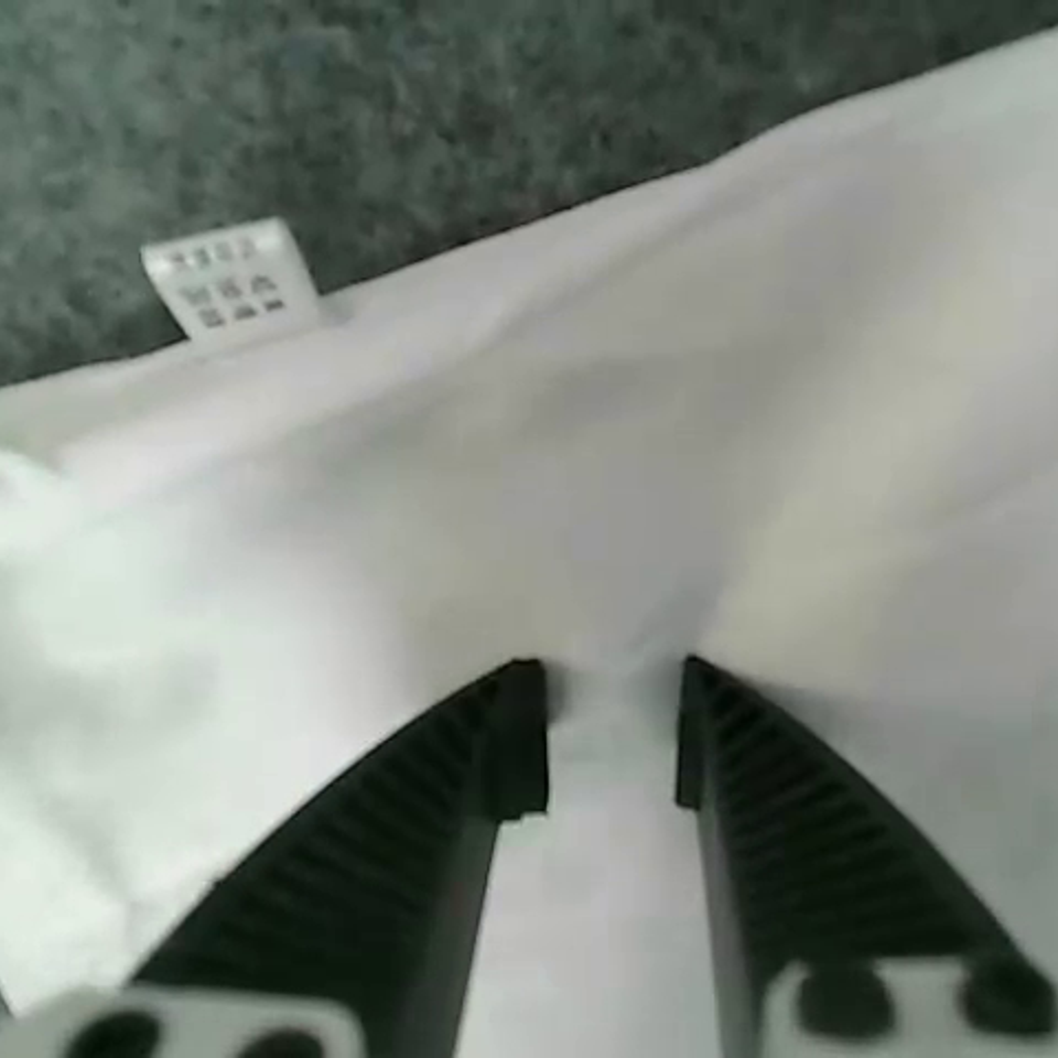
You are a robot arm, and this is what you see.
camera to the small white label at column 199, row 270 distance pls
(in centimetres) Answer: Roughly 10.8 cm.
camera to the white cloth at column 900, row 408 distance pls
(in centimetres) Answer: Roughly 12.2 cm.
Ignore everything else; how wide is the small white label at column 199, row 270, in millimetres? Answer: Roughly 16 mm.
